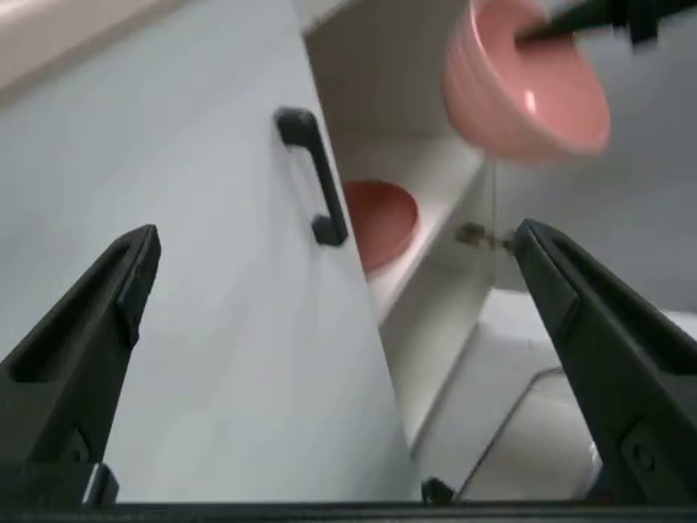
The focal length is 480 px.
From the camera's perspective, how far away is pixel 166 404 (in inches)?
9.70

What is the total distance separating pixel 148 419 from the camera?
23.7 cm

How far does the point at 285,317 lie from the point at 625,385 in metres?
0.254

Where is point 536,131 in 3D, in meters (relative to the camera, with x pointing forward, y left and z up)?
(0.375, -0.141, 0.098)

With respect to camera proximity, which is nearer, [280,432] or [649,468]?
[649,468]

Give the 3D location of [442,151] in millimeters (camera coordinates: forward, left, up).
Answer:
(709, -134, 159)

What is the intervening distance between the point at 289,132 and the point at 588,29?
0.307 m

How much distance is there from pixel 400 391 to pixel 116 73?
0.654 m

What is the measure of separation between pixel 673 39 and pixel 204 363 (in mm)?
596

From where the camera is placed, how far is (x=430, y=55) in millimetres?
654

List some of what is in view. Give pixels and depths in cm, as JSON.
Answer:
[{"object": "shut door", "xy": [206, 334], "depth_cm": 26.3}]

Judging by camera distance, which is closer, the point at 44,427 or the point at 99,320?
the point at 44,427

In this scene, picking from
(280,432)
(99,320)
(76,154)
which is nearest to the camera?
(99,320)

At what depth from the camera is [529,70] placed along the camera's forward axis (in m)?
0.460

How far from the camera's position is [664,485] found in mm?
81

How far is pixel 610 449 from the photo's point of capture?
0.097 metres

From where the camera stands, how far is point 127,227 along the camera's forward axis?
20.6cm

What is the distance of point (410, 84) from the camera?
698 mm
